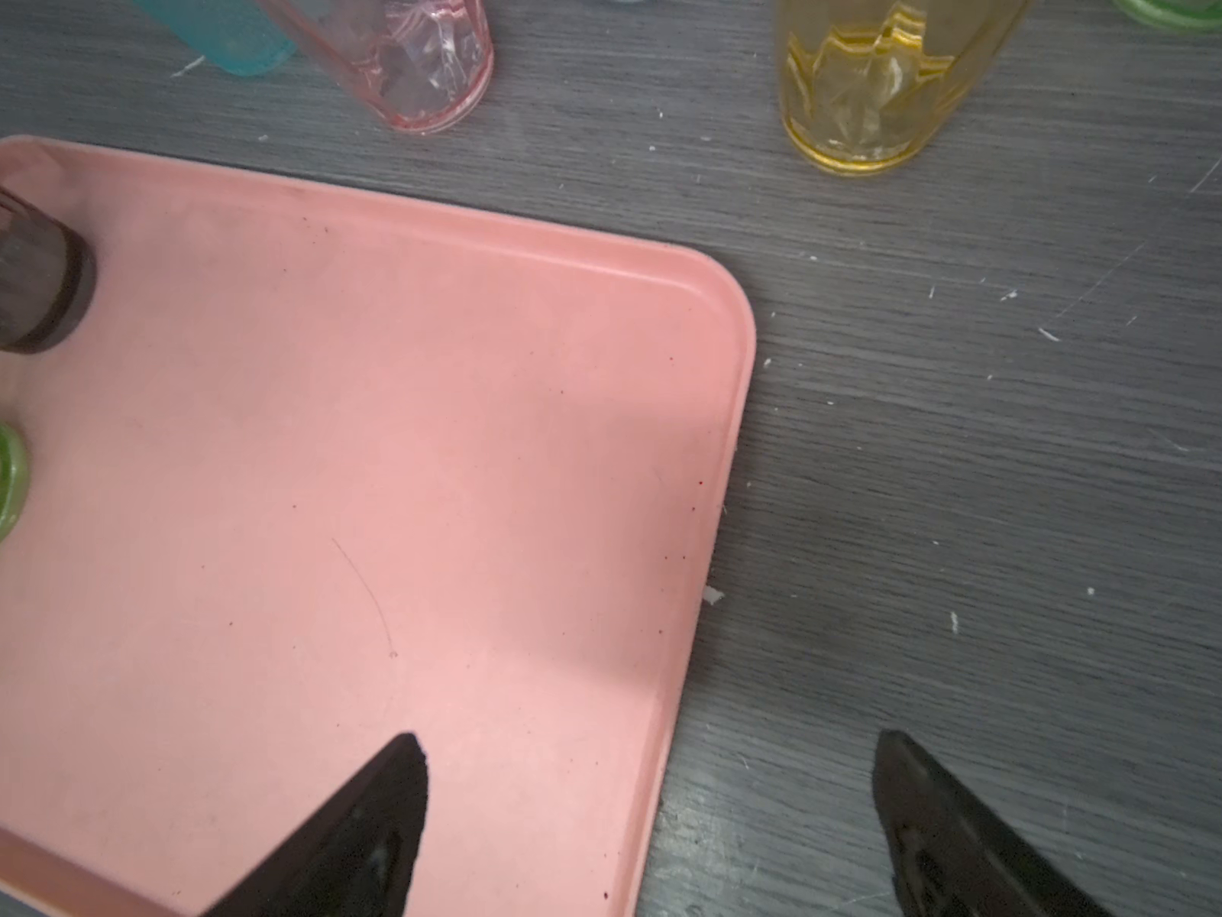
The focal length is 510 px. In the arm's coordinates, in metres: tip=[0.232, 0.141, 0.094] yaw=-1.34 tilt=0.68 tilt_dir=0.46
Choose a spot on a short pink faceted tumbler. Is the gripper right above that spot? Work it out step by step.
Short pink faceted tumbler: pixel (405, 52)
Where the gripper would land: (694, 667)
Offset right in the image ~ -0.098 m
Offset up in the image ~ 0.206 m
Image right, in the arm's axes = (cos(yaw), sin(yaw)) = (cos(-1.34), sin(-1.34)) = (0.229, -0.973)
Image up, in the arm's axes = (-sin(yaw), cos(yaw)) = (0.973, 0.229)
Move = offset right * image right + offset up * image up = -0.098 * (0.229, -0.973) + 0.206 * (0.973, 0.229) = (0.178, 0.143) m
Target = tip + move = (0.232, 0.141) + (0.178, 0.143) = (0.410, 0.284) m
Length of the move = sqrt(0.178**2 + 0.143**2) = 0.228 m
Lined up (within 0.02 m)? 0.228 >= 0.02, so no
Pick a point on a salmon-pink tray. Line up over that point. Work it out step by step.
Salmon-pink tray: pixel (379, 418)
Where the gripper would land: (694, 667)
Offset right in the image ~ -0.123 m
Offset up in the image ~ 0.088 m
Image right, in the arm's axes = (cos(yaw), sin(yaw)) = (cos(-1.34), sin(-1.34)) = (0.229, -0.973)
Image up, in the arm's axes = (-sin(yaw), cos(yaw)) = (0.973, 0.229)
Move = offset right * image right + offset up * image up = -0.123 * (0.229, -0.973) + 0.088 * (0.973, 0.229) = (0.057, 0.140) m
Target = tip + move = (0.232, 0.141) + (0.057, 0.140) = (0.289, 0.281) m
Length of the move = sqrt(0.057**2 + 0.140**2) = 0.151 m
Lined up before the move (within 0.02 m)? 0.151 >= 0.02, so no
